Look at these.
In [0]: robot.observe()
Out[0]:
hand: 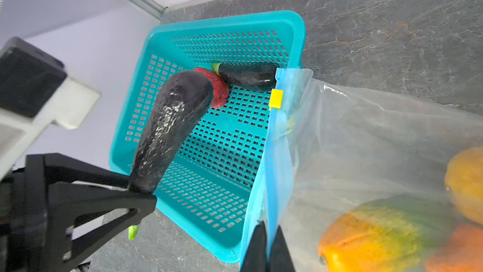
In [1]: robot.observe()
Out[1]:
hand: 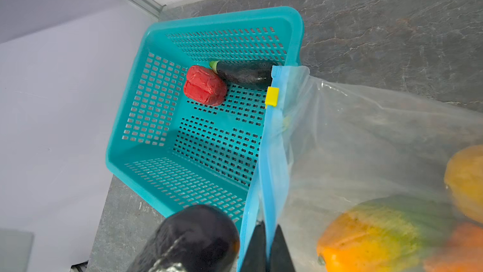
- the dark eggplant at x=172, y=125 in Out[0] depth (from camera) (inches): 7.0
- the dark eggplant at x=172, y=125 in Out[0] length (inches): 4.4
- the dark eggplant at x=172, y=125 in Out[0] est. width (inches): 1.4
